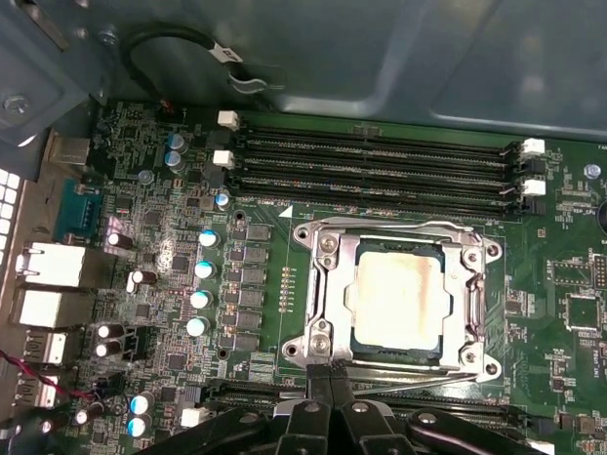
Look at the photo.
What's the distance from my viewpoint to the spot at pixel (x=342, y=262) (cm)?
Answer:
about 18.2 centimeters
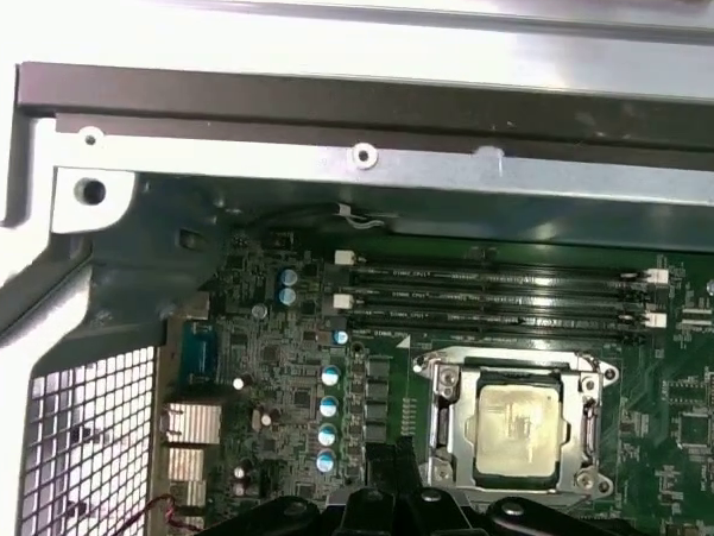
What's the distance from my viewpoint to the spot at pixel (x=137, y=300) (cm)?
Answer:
about 13.6 centimeters
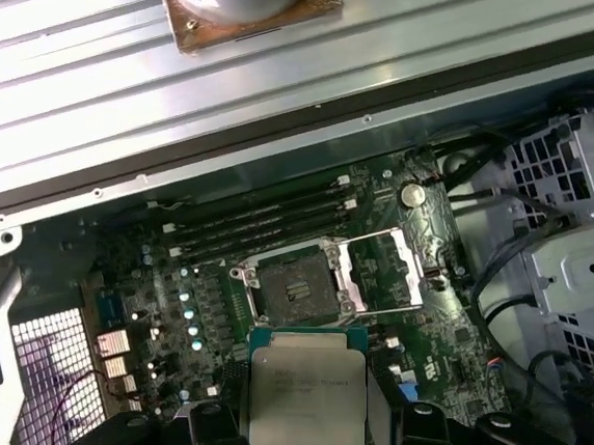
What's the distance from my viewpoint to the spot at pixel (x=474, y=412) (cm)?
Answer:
about 34.2 centimeters
